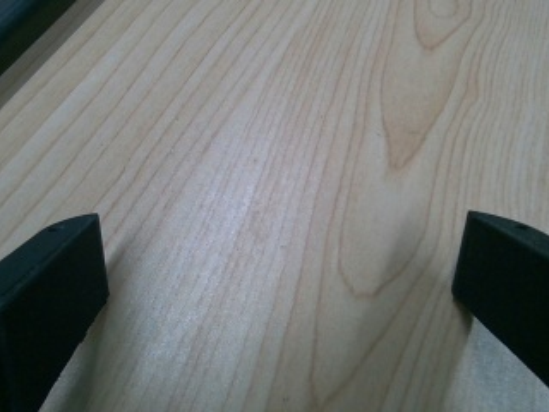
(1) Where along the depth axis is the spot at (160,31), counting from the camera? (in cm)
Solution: Looks like 16.6 cm.
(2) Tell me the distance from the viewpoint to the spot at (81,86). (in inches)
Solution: The spot at (81,86) sits about 5.8 in away.
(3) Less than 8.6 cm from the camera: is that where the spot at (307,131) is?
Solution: no
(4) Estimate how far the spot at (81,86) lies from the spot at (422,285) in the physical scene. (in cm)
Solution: They're about 15.0 cm apart.
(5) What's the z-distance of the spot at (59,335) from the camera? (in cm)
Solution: Approximately 6.9 cm.
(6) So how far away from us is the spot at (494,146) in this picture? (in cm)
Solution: About 15.2 cm from the camera.
